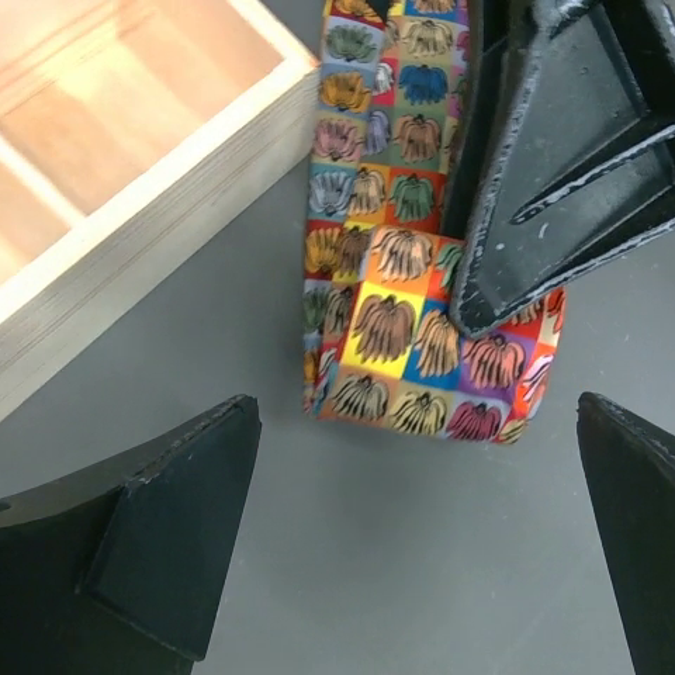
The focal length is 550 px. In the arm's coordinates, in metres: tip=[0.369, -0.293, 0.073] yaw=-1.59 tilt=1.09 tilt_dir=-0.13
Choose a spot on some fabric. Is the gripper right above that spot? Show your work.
Fabric: pixel (387, 362)
Going straight down, the gripper lands at: (408, 412)
Gap right in the picture ≈ -0.007 m
Gap up in the picture ≈ 0.014 m
Picture right, in the arm's axes = (cos(yaw), sin(yaw)) = (cos(-1.59), sin(-1.59)) = (-0.019, -1.000)
Picture up, in the arm's axes = (-sin(yaw), cos(yaw)) = (1.000, -0.019)
Move = gap right × picture right + gap up × picture up = -0.007 × (-0.019, -1.000) + 0.014 × (1.000, -0.019) = (0.014, 0.007) m
New position = tip + move = (0.369, -0.293) + (0.014, 0.007) = (0.383, -0.286) m
Length of the move = √(0.014² + 0.007²) = 0.016 m
Lined up (within 0.02 m)? 0.016 < 0.02, so yes
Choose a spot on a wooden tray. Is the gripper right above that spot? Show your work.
Wooden tray: pixel (121, 125)
Going straight down, the gripper lands at: (408, 412)
Gap right in the picture ≈ -0.098 m
Gap up in the picture ≈ 0.102 m
Picture right, in the arm's axes = (cos(yaw), sin(yaw)) = (cos(-1.59), sin(-1.59)) = (-0.019, -1.000)
Picture up, in the arm's axes = (-sin(yaw), cos(yaw)) = (1.000, -0.019)
Move = gap right × picture right + gap up × picture up = -0.098 × (-0.019, -1.000) + 0.102 × (1.000, -0.019) = (0.104, 0.096) m
New position = tip + move = (0.369, -0.293) + (0.104, 0.096) = (0.473, -0.197) m
Length of the move = √(0.104² + 0.096²) = 0.142 m
Lined up (within 0.02 m)? 0.142 ≥ 0.02, so no
